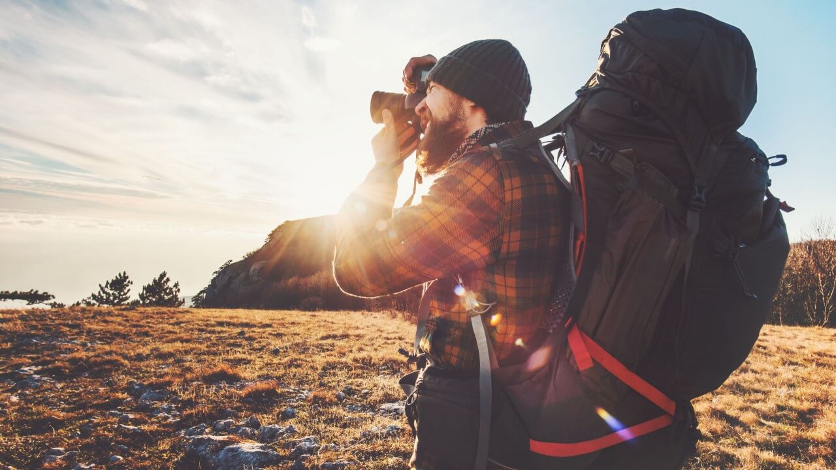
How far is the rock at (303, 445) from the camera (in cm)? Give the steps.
Edge pixels: (288, 453), (319, 445)
True size ≈ 34.7 cm
Apparent size = √((319 - 288)² + (453 - 445)²) = 32 px
Focal length ≈ 380 px
Distance from the camera = focal length × true size / apparent size = 380 × 34.7 / 32 = 412.1 cm
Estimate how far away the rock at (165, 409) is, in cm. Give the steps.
Edge pixels: (151, 412), (179, 412)
True size ≈ 35.8 cm
Apparent size = 179 - 151 = 28 px
Distance from the camera = focal length × true size / apparent size = 380 × 35.8 / 28 = 485.9 cm
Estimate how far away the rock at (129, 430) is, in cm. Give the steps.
Edge pixels: (116, 428), (142, 432)
True size ≈ 31.1 cm
Apparent size = √((142 - 116)² + (432 - 428)²) = 26 px
Distance from the camera = focal length × true size / apparent size = 380 × 31.1 / 26 = 454.5 cm
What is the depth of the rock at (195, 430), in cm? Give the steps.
Edge pixels: (180, 436), (209, 426)
True size ≈ 35.4 cm
Apparent size = √((209 - 180)² + (436 - 426)²) = 31 px
Distance from the camera = focal length × true size / apparent size = 380 × 35.4 / 31 = 433.9 cm
